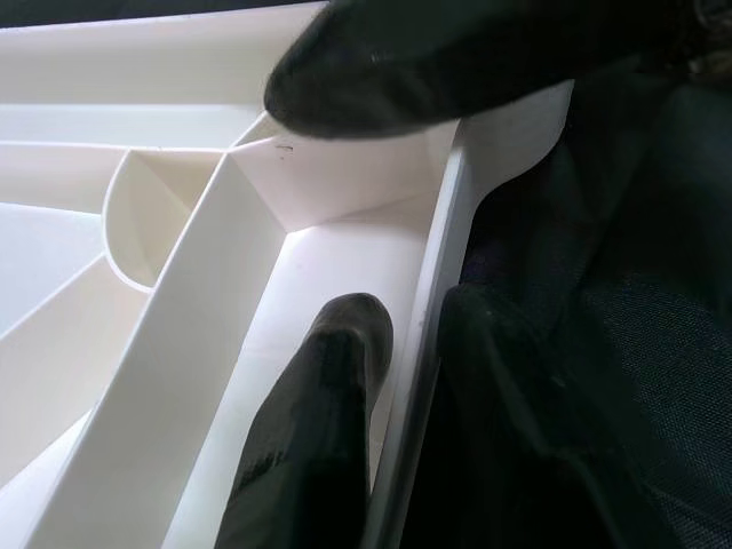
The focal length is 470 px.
**Question:** What's the distance to the point at (705, 316) from the camera position?
**Answer:** Approximately 3.9 in.

**Question:** Can you tell how far the point at (673, 125) is from the camera?
**Answer:** About 4.7 in from the camera.

**Question:** Need to know the nearer one: the point at (148, 492) or the point at (223, 381).
**Answer:** The nearer one is the point at (148, 492).

**Question:** What distance separates the point at (590, 190) from the camera?
**Answer:** The point at (590, 190) sits about 4.7 in away.

**Question:** I need to know if the point at (164, 526) is closer than 3 in to the camera.
**Answer:** Nope.

